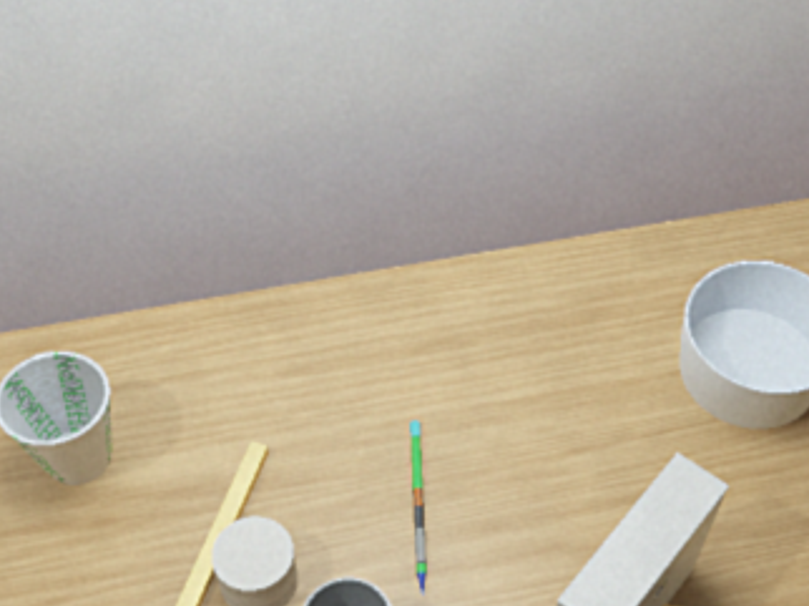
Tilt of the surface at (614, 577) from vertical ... 90 deg
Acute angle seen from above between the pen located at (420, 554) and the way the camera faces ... 1 deg
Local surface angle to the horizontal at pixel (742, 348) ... 0 deg
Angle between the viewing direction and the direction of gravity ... 38 deg
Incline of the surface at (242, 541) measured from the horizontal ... 0 deg
